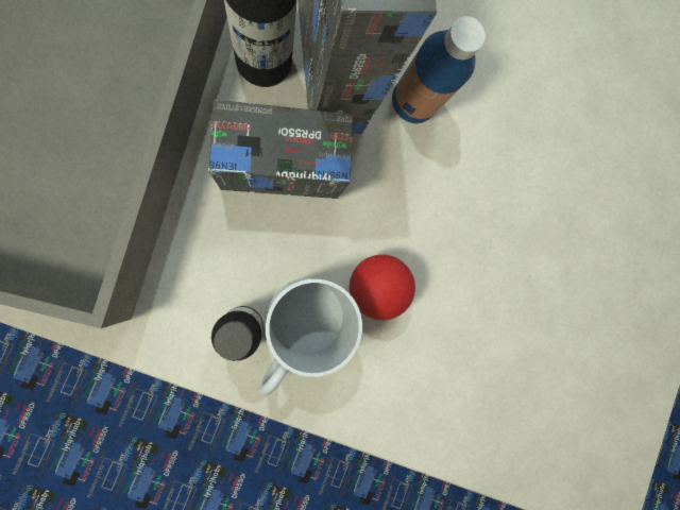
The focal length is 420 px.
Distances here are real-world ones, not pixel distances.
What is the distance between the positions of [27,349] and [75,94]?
3.004 ft

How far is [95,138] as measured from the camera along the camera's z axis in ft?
1.37

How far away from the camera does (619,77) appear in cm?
51.7

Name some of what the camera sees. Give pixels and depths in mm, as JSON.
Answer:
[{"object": "box", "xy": [281, 150], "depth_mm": 368}, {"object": "mug", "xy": [310, 330], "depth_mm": 440}, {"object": "bottle", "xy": [237, 334], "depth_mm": 338}, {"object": "ball", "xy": [383, 287], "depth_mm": 391}]

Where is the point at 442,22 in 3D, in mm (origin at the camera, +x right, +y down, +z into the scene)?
(119, -269, 484)

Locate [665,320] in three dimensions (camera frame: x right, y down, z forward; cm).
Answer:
(39.7, 8.0, 51.1)

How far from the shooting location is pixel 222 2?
417 mm

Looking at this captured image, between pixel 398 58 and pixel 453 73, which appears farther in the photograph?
pixel 453 73

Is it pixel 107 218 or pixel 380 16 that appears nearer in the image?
pixel 380 16

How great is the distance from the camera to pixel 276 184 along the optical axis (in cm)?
39.6

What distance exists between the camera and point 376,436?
450mm

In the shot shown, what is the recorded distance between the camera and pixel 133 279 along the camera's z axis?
38.9cm

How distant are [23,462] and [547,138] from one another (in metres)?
1.34

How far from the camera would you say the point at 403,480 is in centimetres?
118.5

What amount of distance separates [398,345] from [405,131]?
0.24 meters

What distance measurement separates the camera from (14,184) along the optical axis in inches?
15.92

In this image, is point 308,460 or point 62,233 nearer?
point 62,233

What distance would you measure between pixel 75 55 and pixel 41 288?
0.763ft
